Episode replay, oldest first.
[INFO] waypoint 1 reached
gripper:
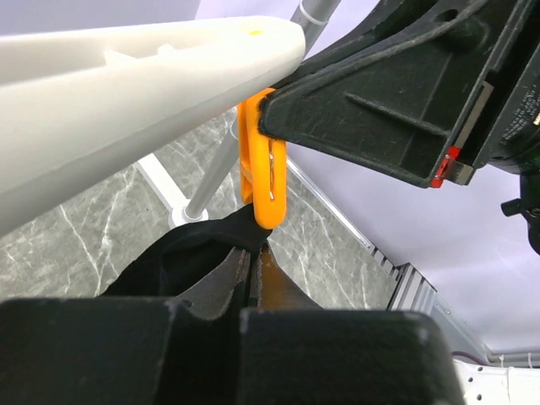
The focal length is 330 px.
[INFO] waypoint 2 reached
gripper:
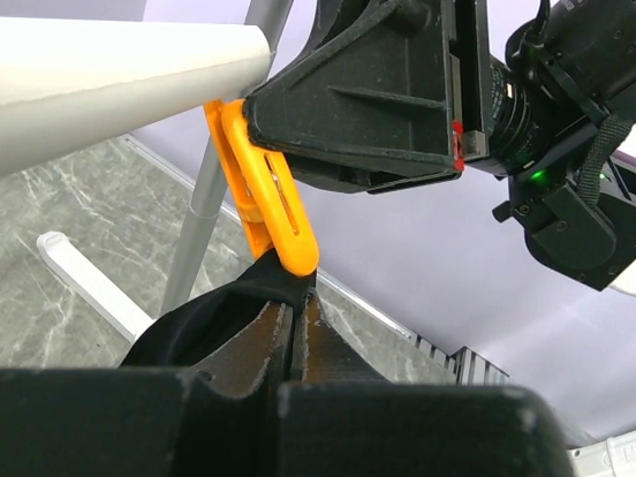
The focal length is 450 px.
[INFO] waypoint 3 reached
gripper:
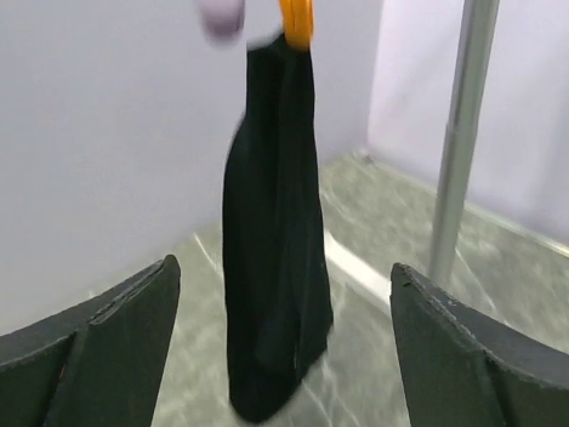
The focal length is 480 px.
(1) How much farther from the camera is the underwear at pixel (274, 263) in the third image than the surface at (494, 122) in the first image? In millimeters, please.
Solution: 170
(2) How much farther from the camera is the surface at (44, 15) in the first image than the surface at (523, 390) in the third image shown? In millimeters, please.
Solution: 388
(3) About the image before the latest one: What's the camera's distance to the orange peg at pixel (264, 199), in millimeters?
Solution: 137
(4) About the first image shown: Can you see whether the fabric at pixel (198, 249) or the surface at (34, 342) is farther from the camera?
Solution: fabric at pixel (198, 249)
